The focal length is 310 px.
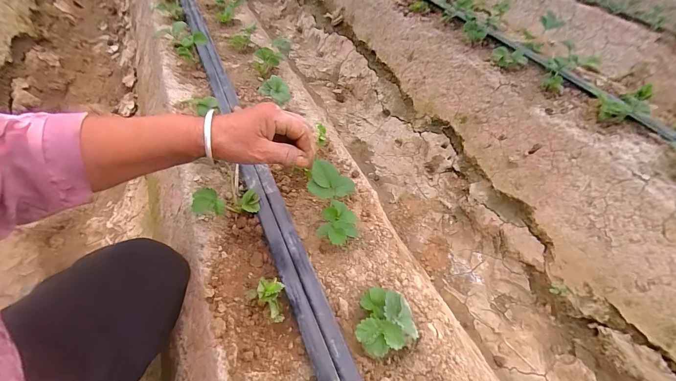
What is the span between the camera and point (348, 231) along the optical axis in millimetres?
458

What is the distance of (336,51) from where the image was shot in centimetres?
126.9

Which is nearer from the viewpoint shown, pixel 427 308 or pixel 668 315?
pixel 427 308

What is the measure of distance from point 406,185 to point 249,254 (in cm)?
61.5

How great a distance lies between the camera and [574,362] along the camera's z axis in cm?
66.2

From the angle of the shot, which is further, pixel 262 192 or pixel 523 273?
pixel 523 273

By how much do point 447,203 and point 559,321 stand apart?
1.248 ft

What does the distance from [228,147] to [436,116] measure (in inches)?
30.67

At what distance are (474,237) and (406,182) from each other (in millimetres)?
250

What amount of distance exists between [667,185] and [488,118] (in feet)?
1.26

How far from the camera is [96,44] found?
1327mm

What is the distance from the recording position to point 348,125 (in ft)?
3.68

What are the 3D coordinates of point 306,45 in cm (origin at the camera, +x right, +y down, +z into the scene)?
(-14.7, -67.5, 142.6)

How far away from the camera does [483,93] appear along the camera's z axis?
0.85 m

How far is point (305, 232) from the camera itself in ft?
1.57

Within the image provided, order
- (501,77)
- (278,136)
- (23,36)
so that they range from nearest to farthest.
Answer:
(278,136) < (501,77) < (23,36)

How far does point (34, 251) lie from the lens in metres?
0.69

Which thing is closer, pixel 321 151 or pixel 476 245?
pixel 321 151

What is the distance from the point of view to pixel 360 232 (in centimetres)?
50.0

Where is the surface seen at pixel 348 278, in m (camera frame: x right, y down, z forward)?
(0.014, 0.127, 0.438)

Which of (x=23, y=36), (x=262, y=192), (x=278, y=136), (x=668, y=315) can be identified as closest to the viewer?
(x=278, y=136)

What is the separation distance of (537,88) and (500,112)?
4.28 inches

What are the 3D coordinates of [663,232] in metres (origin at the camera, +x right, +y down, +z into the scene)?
(0.621, 0.080, 0.583)
